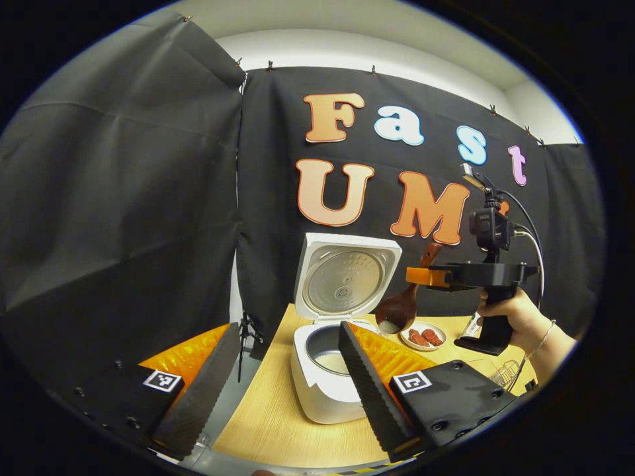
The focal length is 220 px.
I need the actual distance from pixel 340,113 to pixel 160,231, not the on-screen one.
Approximately 92.3 cm.

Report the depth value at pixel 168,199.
Approximately 50.5 cm.

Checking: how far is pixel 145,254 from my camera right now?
Approximately 43.2 cm.

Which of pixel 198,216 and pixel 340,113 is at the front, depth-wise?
Pixel 198,216.

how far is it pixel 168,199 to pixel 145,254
Approximately 19.9 cm.

